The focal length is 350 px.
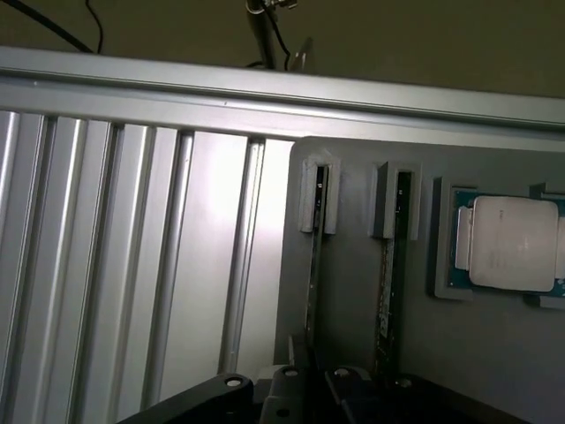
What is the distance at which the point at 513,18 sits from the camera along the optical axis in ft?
3.34

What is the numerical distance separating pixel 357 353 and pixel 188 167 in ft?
0.43

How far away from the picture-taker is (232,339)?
18.4 cm

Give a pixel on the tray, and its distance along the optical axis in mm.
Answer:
(353, 266), 170 mm

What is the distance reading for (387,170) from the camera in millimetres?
152

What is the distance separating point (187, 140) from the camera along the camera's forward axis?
0.633 feet

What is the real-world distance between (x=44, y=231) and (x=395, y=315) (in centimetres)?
19.2

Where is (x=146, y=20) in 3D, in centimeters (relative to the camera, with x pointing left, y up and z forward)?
(42.8, 61.6, 108.5)

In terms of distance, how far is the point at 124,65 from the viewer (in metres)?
0.19

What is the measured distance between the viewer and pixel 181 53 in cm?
106.6

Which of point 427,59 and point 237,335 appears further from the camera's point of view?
point 427,59

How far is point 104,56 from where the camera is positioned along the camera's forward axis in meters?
0.19

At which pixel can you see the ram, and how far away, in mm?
(315, 256), 155 mm

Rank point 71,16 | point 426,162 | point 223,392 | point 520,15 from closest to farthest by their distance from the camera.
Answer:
point 223,392 < point 426,162 < point 520,15 < point 71,16

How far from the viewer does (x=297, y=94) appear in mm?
185

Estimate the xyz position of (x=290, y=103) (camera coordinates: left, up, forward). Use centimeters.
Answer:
(-0.5, 6.1, 18.8)

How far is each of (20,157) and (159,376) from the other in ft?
0.48

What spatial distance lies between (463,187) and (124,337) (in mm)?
189

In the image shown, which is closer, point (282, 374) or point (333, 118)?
point (282, 374)
